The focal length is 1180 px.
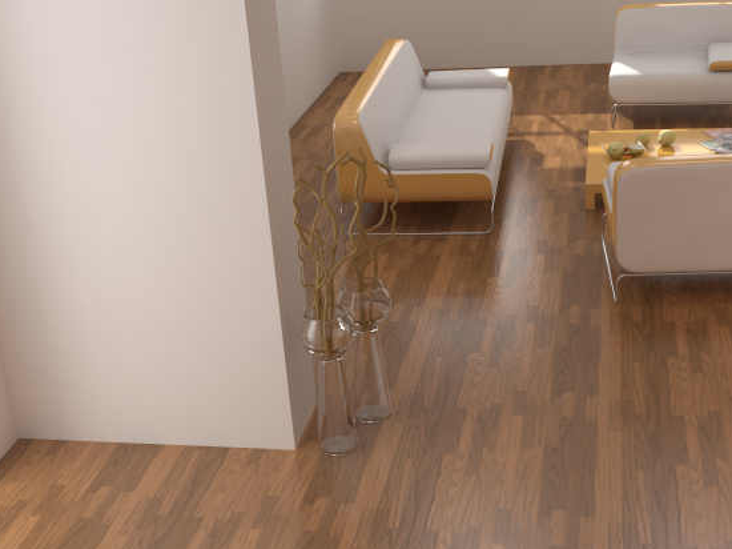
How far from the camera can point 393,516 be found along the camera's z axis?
3.93 m

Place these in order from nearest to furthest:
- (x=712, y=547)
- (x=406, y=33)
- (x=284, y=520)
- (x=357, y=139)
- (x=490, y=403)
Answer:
1. (x=712, y=547)
2. (x=284, y=520)
3. (x=490, y=403)
4. (x=357, y=139)
5. (x=406, y=33)

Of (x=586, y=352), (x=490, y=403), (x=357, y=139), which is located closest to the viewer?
(x=490, y=403)

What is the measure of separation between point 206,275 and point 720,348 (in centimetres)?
215

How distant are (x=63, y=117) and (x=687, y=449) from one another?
245 cm

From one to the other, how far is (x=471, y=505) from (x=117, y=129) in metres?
1.74

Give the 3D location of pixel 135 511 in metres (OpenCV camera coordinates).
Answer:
(-0.80, 0.82, 4.06)

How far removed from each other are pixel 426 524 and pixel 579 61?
638 cm

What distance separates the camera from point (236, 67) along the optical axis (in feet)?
12.5

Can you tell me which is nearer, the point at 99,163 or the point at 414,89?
the point at 99,163

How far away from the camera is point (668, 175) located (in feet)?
16.4

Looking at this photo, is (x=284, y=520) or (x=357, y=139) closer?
(x=284, y=520)

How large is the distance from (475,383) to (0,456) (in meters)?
1.86

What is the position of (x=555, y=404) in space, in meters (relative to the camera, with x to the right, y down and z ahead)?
(0.72, 0.50, 4.53)

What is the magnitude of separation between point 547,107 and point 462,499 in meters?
4.93

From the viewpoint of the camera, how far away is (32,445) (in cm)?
452

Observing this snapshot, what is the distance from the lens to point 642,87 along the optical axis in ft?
25.1

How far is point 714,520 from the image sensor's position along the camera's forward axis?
3.78 metres

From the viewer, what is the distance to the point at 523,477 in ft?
13.4

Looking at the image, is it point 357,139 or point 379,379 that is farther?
point 357,139

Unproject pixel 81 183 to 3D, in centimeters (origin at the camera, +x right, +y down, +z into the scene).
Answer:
(-99, -32, 409)

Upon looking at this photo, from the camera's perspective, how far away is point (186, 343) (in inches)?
168

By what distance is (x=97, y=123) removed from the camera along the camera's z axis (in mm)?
3990
